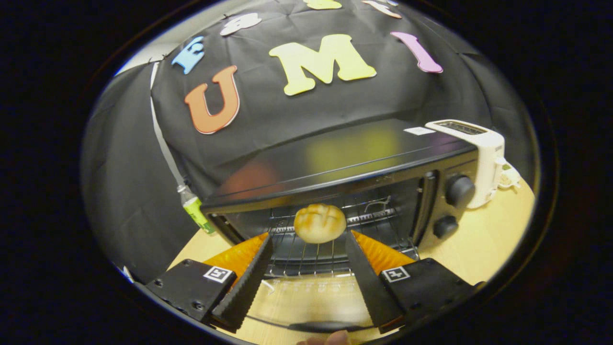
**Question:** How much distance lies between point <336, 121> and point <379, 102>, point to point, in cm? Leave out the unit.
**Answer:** 17.2

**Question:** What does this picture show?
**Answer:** A gripper with black and orange fingers holds a bread roll in front of an open toaster oven, with colourful letters on a black cloth behind it.

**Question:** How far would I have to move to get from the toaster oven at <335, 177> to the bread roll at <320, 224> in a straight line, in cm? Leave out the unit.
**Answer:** 8.9

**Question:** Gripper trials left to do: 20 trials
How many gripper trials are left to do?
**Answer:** 20 trials are left.

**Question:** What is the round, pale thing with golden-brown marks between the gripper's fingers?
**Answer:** It is a bread roll.

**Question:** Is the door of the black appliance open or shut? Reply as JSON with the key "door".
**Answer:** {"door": "open"}

